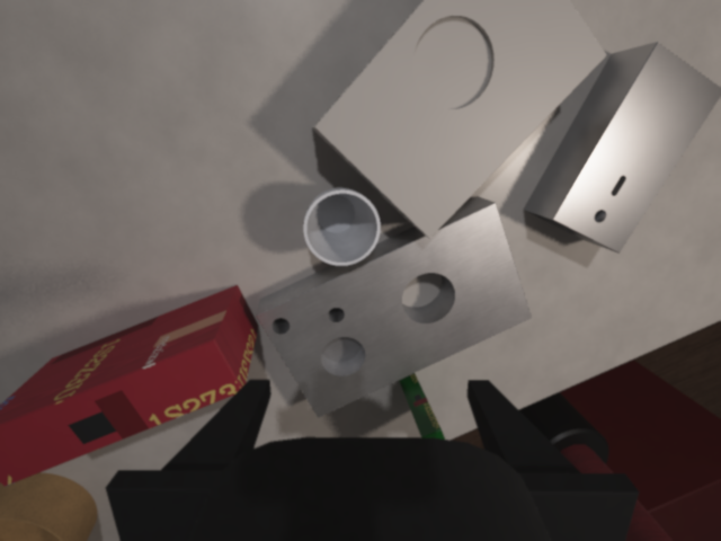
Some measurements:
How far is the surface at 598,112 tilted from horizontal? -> approximately 90 degrees
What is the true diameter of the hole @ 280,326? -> approximately 1.5 cm
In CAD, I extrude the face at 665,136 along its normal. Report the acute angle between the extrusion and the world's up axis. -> approximately 0 degrees
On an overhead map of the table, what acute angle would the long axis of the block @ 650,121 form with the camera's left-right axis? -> approximately 65 degrees
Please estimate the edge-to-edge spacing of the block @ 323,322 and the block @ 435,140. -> approximately 0.5 cm
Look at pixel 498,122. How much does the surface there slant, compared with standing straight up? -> approximately 90 degrees
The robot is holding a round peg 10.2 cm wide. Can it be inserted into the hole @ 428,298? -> no
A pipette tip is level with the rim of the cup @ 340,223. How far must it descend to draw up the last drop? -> approximately 5.6 cm
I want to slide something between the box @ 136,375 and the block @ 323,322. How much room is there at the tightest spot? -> approximately 1.1 cm
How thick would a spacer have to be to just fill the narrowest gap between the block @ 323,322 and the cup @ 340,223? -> approximately 1.4 cm
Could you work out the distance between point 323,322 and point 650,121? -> approximately 29.7 cm
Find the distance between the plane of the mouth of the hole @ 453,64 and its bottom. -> approximately 0.4 cm
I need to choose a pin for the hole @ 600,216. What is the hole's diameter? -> approximately 1.1 cm
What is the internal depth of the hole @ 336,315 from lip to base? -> approximately 2.6 cm
